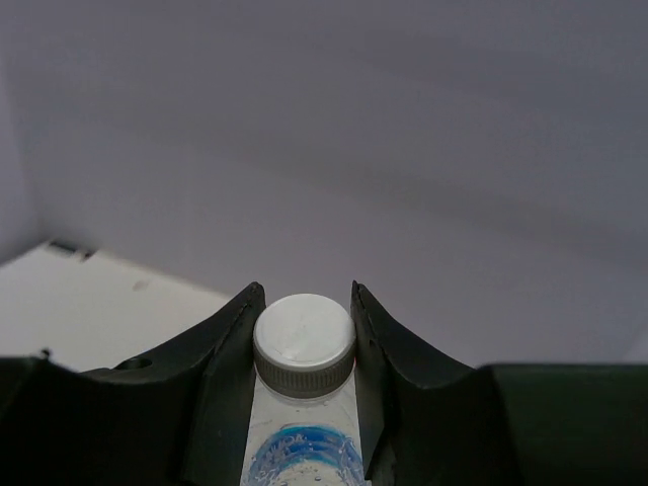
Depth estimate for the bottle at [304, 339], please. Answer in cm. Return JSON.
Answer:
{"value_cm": 12.1}
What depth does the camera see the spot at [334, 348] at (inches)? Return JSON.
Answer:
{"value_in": 4.7}
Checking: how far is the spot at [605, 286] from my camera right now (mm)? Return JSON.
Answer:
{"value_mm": 616}
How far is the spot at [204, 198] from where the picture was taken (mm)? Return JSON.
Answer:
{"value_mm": 753}
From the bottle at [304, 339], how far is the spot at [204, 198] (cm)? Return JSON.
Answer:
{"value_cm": 68.2}
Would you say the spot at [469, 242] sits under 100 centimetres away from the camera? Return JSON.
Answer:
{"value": true}
